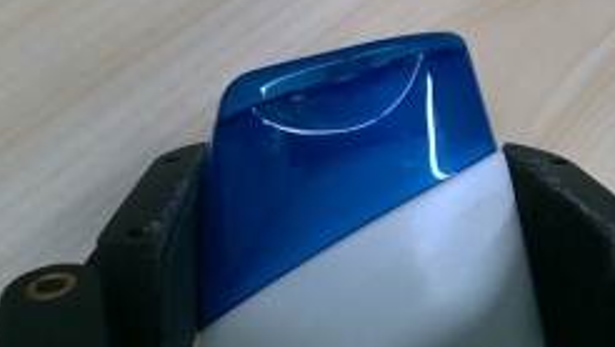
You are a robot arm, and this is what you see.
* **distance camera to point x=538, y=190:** 8.7 centimeters.
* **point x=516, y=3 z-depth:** 17.0 centimeters.
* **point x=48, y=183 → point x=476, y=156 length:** 10.8 centimeters.
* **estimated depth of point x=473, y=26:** 16.6 centimeters.
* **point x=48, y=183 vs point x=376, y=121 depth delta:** 5.7 centimeters.
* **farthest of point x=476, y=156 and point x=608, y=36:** Point x=608, y=36.
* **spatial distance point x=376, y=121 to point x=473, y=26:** 10.1 centimeters.
